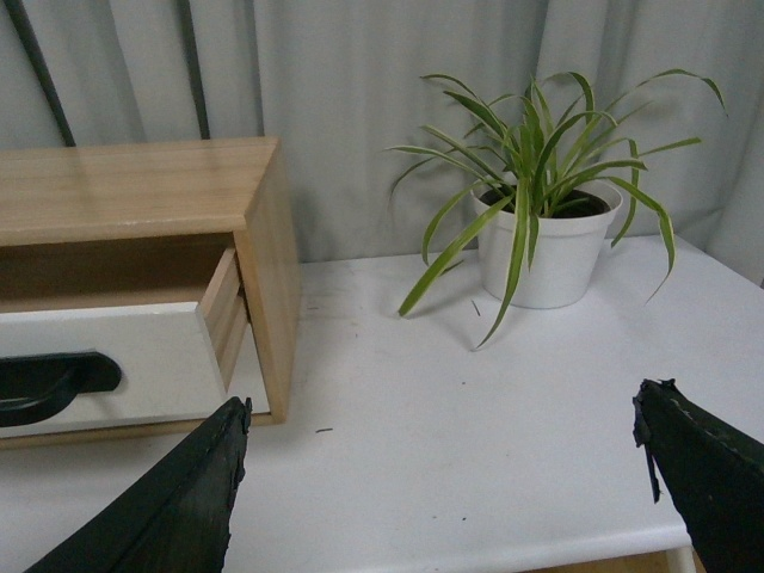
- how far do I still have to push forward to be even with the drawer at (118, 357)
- 13.8 centimetres
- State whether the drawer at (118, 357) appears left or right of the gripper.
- Left
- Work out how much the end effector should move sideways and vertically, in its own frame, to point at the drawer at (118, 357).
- 15.9 centimetres left; 9.7 centimetres down
